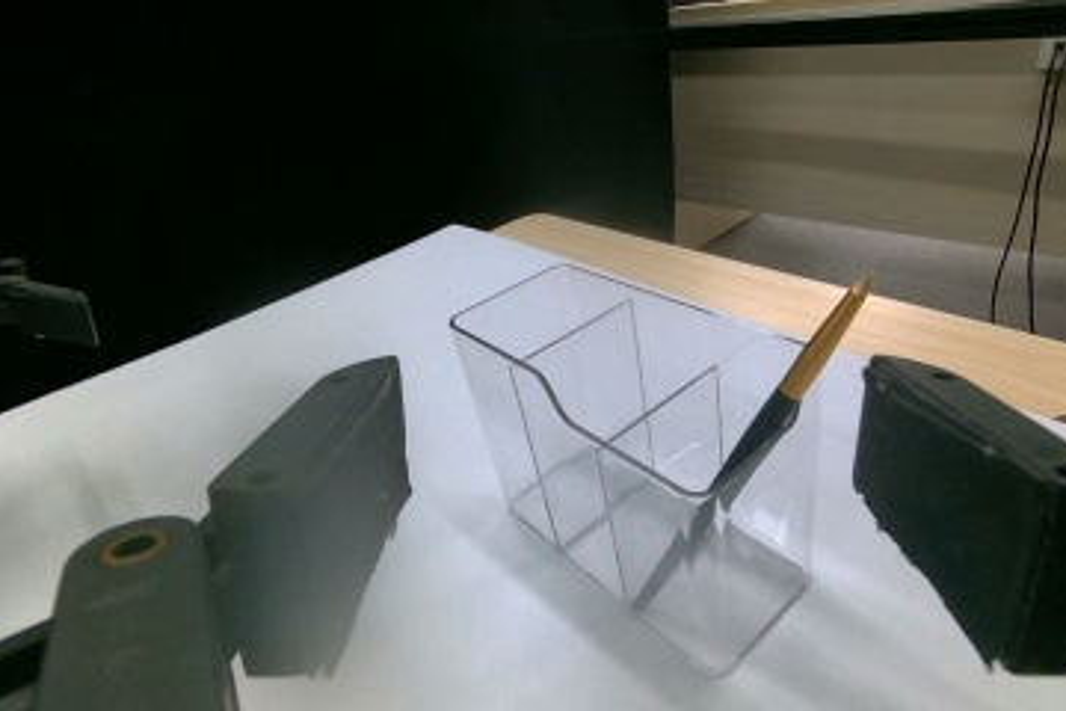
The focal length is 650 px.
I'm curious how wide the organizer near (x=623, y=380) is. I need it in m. about 0.150 m
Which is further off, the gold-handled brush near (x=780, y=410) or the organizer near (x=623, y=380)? the organizer
